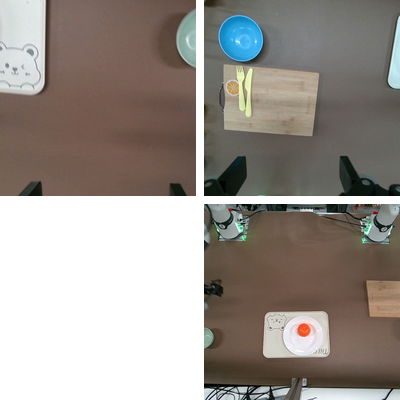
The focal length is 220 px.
The surface at 52,146 has a depth from the camera of 0.55 m.
The estimated distance from the surface at 153,185 to the surface at 77,75 is 0.35 m.
Along the camera's viewing axis, the surface at 106,14 is 0.48 m out.
From the viewpoint of this photo, the surface at 80,31 is 0.49 m away.
The actual distance between the surface at 164,84 and the surface at 80,31 is close to 0.23 m.
A string stretched from the surface at 52,146 to the surface at 90,147 would measure 0.09 m.
The distance between the lens and the surface at 164,84 is 0.50 m.
